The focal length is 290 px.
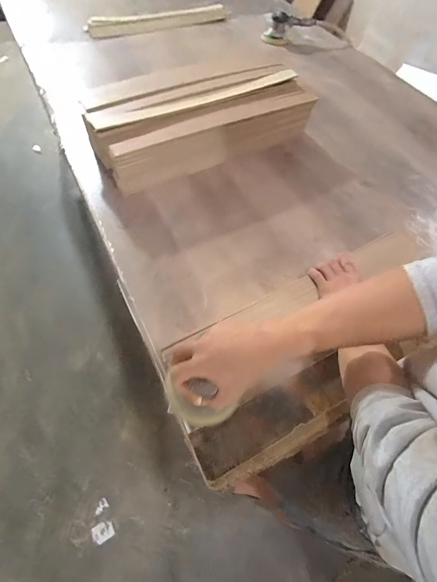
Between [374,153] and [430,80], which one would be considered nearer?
[374,153]

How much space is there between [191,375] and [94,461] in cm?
113.6

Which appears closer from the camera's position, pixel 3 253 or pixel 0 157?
pixel 3 253

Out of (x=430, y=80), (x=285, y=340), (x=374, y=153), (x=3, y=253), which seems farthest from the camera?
(x=430, y=80)

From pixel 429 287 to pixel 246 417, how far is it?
331mm

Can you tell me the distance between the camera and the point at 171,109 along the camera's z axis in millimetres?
699

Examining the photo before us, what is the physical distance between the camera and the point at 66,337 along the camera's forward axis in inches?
62.50

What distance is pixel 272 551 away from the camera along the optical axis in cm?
108.8

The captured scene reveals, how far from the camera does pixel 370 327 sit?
1.055 ft

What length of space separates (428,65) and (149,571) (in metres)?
3.28

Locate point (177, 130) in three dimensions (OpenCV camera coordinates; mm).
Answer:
(-101, -388, 705)

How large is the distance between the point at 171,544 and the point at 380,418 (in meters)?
1.21

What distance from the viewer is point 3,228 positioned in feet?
5.20

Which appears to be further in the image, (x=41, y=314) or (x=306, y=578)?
(x=41, y=314)

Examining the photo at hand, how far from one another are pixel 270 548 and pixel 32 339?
1.47 m

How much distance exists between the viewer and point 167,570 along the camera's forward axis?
1.03m

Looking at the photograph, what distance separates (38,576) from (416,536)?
4.573 feet

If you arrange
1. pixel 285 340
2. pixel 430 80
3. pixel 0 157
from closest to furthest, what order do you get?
pixel 285 340 < pixel 0 157 < pixel 430 80

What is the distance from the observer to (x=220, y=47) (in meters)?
1.19

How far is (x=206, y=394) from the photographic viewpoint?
38.1 cm

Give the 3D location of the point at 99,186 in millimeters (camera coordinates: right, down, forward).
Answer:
(-296, -259, 710)

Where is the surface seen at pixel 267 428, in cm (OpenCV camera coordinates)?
(8.2, 23.1, 47.5)

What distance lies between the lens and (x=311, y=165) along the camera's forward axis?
33.38 inches
